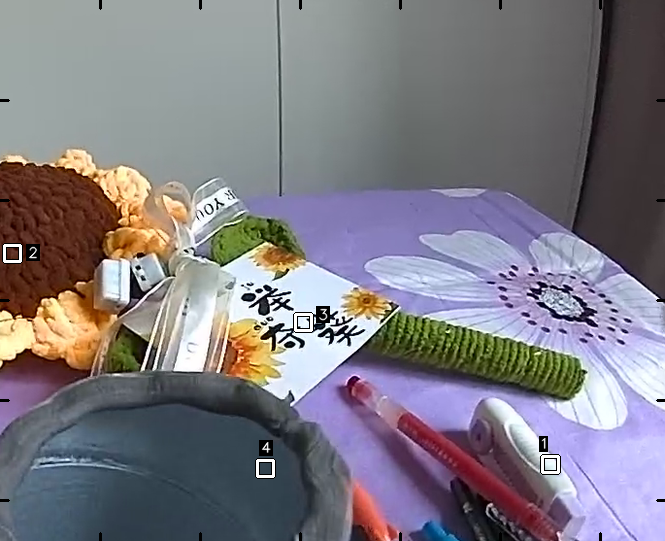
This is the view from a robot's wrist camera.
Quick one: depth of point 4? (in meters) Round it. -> 0.11 meters
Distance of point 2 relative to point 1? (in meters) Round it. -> 0.27 meters
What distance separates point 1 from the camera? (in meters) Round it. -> 0.22 meters
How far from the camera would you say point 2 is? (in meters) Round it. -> 0.27 meters
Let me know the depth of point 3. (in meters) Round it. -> 0.29 meters
